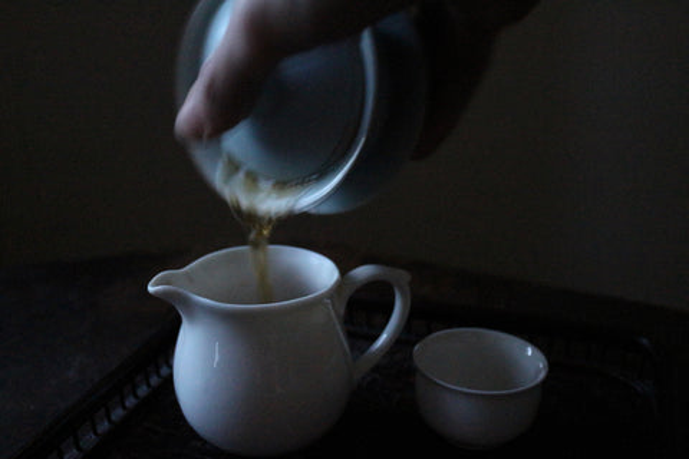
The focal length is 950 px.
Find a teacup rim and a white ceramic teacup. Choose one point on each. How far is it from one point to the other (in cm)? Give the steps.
Teacup rim: pixel (481, 390), depth ~ 43.6 cm
White ceramic teacup: pixel (478, 385), depth ~ 47.4 cm
Offset across the image ~ 0.6 cm
Depth offset = 47.4 - 43.6 = 3.8 cm
Straight-line distance = sqrt(offset across the image**2 + depth offset**2) = sqrt(0.6**2 + 3.8**2) = 3.8 cm
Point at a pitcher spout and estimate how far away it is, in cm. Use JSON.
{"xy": [171, 291], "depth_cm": 39.4}
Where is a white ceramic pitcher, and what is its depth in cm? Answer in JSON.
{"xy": [269, 346], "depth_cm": 39.5}
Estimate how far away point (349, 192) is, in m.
0.443
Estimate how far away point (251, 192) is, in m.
0.439
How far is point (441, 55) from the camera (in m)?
0.438
